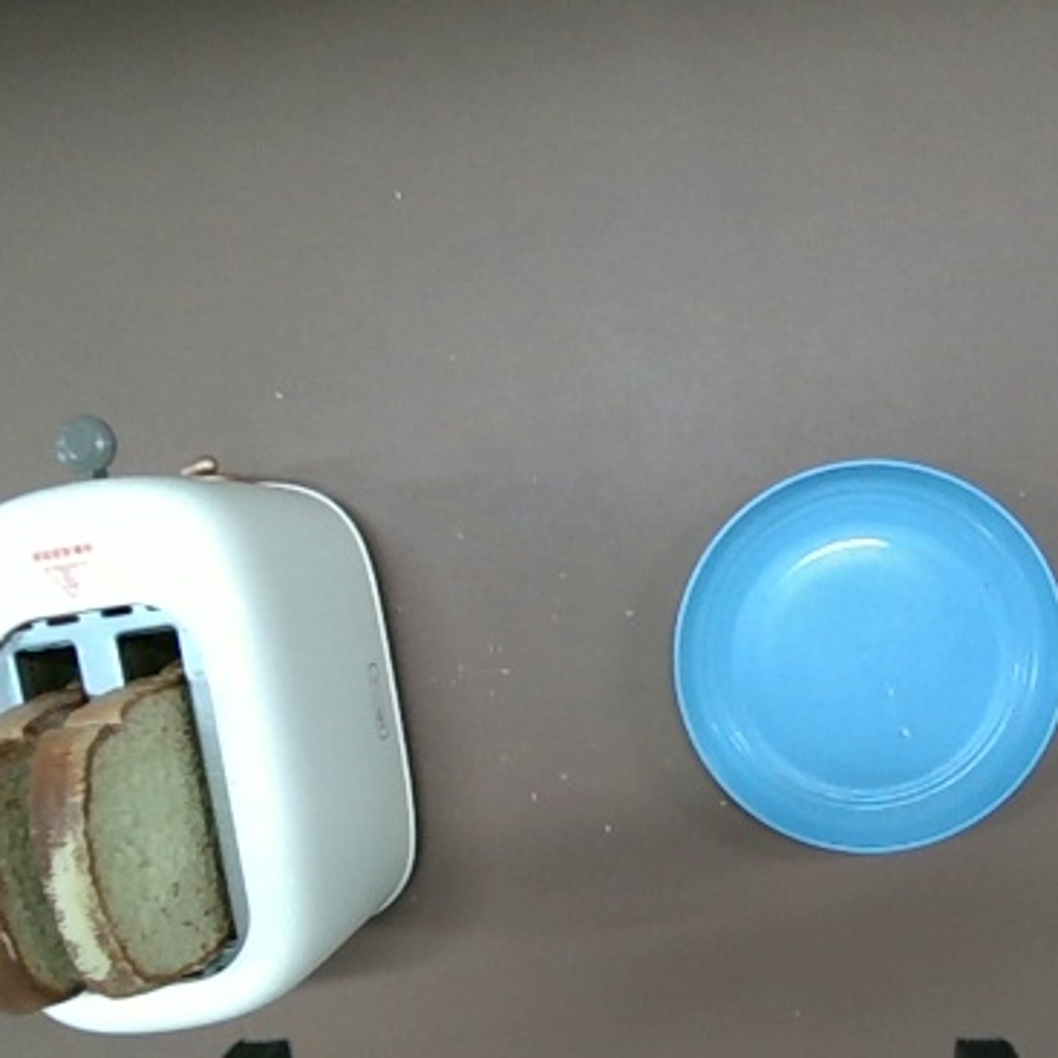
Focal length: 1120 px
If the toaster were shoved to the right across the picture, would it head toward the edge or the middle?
the middle
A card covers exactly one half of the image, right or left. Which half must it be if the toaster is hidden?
left
